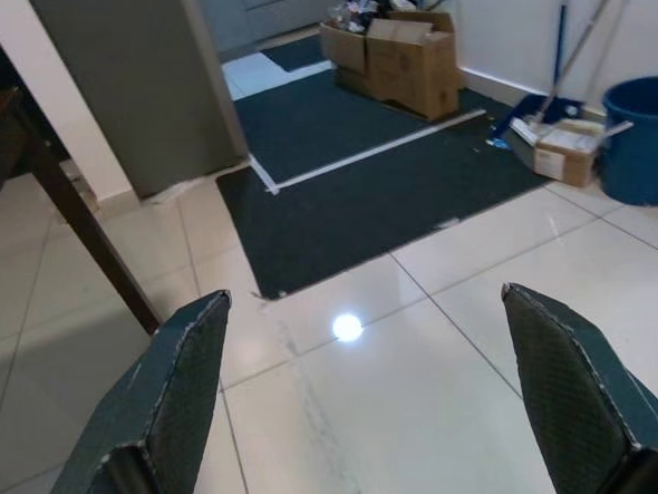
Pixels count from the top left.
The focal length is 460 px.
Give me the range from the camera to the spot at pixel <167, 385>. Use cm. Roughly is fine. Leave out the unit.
7
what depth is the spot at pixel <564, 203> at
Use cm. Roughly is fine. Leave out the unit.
124
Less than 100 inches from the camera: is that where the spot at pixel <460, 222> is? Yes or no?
yes
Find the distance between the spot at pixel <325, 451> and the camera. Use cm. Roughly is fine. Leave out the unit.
84
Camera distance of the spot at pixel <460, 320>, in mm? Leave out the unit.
1005
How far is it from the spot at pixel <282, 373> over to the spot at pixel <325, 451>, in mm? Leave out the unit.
209
